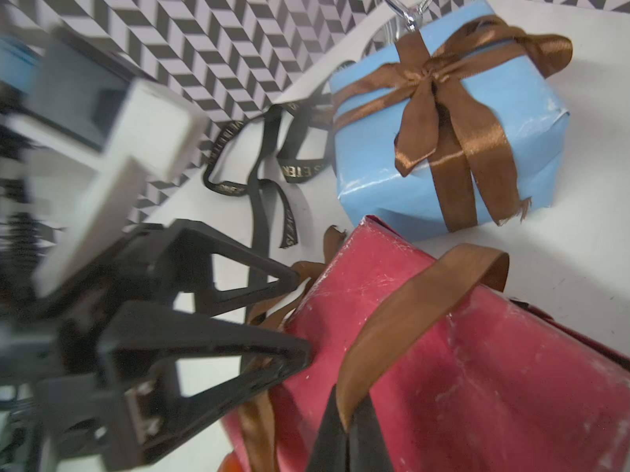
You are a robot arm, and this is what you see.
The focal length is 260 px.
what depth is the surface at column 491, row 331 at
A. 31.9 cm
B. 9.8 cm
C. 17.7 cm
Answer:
B. 9.8 cm
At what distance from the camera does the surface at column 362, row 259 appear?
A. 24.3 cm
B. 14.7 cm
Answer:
B. 14.7 cm
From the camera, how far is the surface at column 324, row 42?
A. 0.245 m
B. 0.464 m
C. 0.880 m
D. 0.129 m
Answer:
B. 0.464 m
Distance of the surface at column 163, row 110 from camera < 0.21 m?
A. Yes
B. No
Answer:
A. Yes
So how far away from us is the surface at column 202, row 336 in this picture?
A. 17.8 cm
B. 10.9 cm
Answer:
B. 10.9 cm
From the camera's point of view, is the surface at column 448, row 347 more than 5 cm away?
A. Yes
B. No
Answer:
A. Yes
